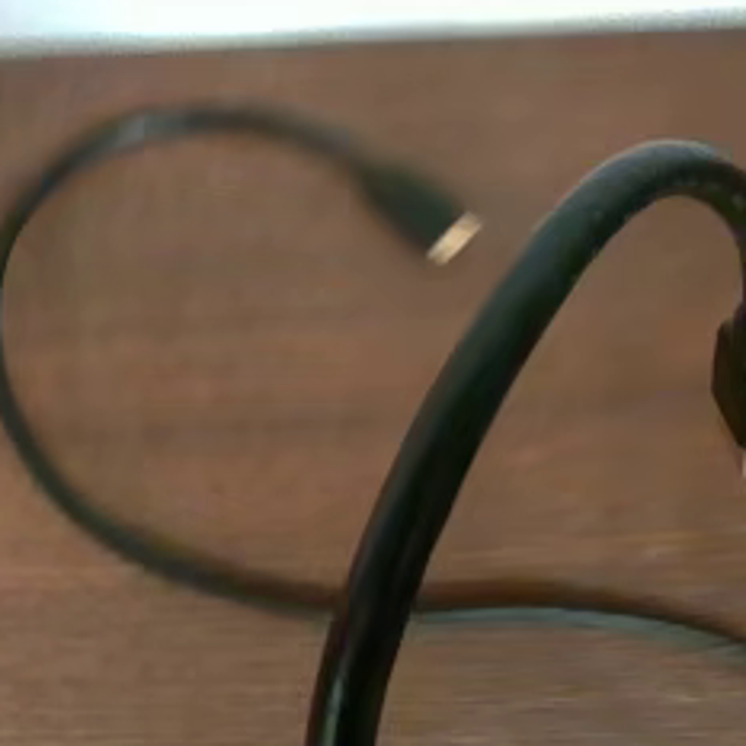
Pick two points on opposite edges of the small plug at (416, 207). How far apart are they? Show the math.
Actual size ≈ 3.4 cm
Edge pixels: (371, 167), (462, 247)
Size in pixels = √((462 − 371)² + (247 − 167)²) = 121 px
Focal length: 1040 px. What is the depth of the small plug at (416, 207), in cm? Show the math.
Depth = focal length × actual size ÷ size in pixels = 1040 × 3.4 ÷ 121 = 29.2 cm
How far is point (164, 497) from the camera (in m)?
0.277
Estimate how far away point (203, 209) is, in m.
0.287
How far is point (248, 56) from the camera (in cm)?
29.3
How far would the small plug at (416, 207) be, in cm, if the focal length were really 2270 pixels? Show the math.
Depth = focal length × actual size ÷ size in pixels = 2270 × 3.4 ÷ 121 = 63.8 cm
